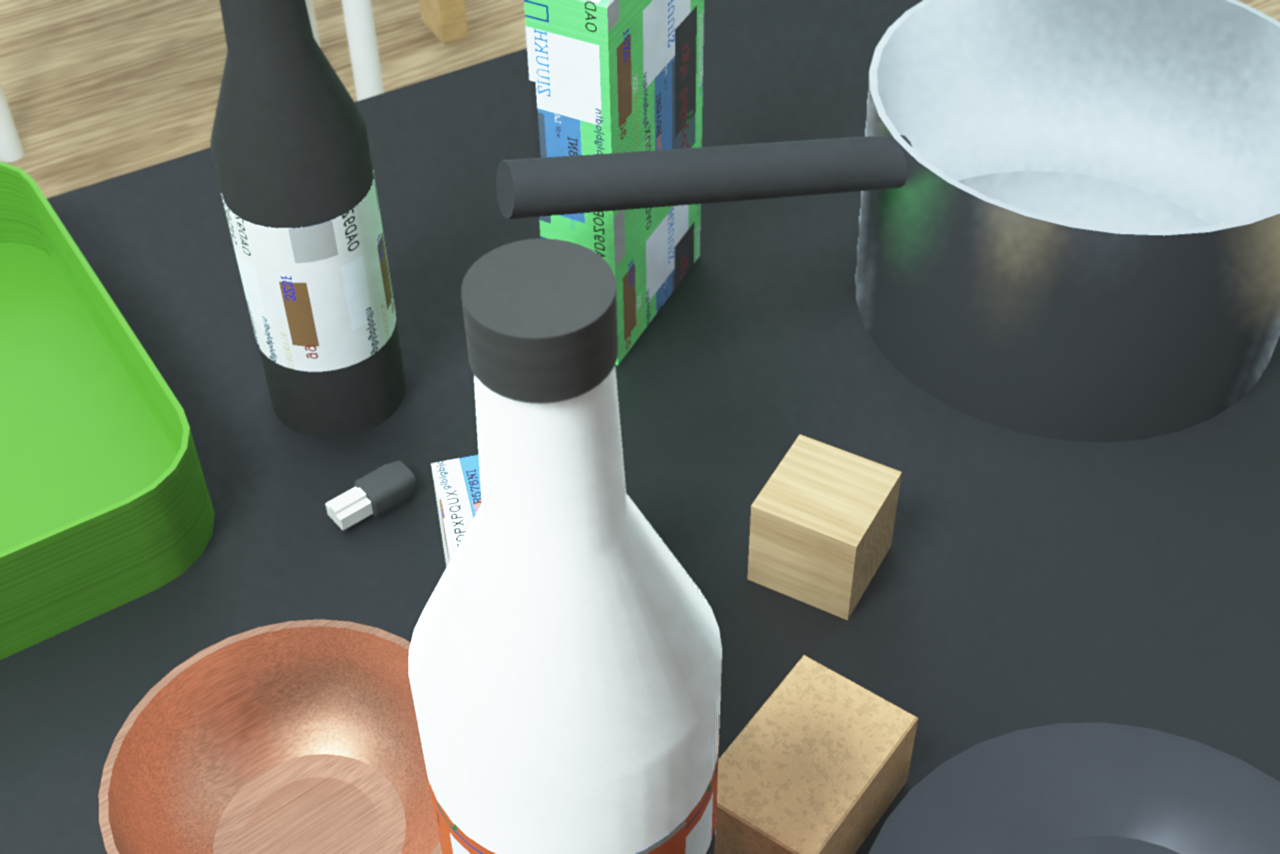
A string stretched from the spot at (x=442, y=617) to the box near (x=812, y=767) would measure 0.21 m.
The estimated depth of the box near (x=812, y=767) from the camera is 0.55 m.
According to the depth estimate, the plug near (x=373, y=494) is 0.67 m from the camera.
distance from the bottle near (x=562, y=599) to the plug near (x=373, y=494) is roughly 0.33 m
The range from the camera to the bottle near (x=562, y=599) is 0.36 m.
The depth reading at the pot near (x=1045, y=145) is 0.83 m.
